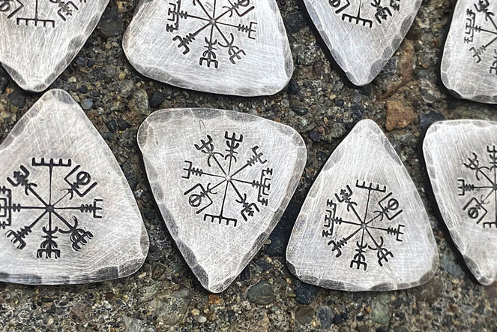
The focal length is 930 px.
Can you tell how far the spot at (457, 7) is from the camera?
16.3 cm.
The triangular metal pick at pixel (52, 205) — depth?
14.1 cm.
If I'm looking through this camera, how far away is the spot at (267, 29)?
15.0 cm.
